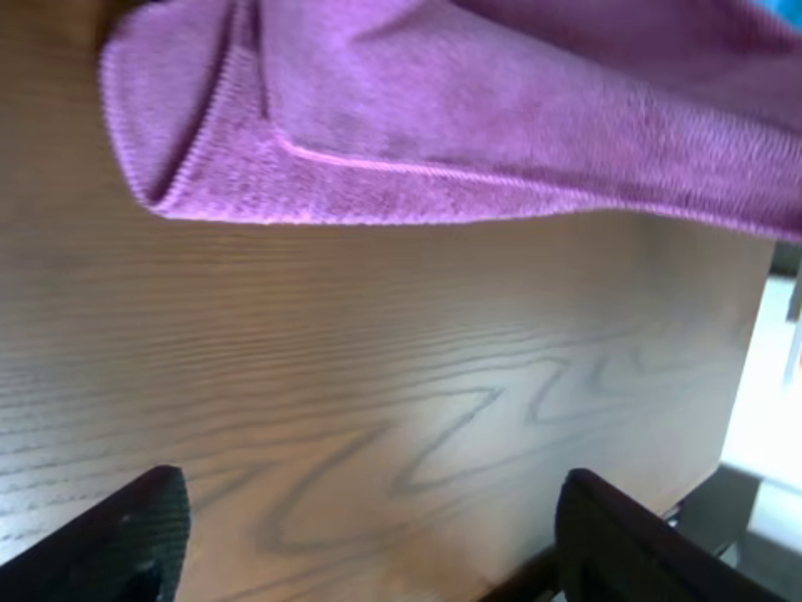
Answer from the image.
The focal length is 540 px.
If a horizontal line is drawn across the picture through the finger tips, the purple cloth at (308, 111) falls above it.
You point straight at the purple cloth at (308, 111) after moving 0.02 m to the left and 0.05 m up.
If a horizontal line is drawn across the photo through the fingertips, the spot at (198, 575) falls below it.
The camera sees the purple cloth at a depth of 0.22 m.
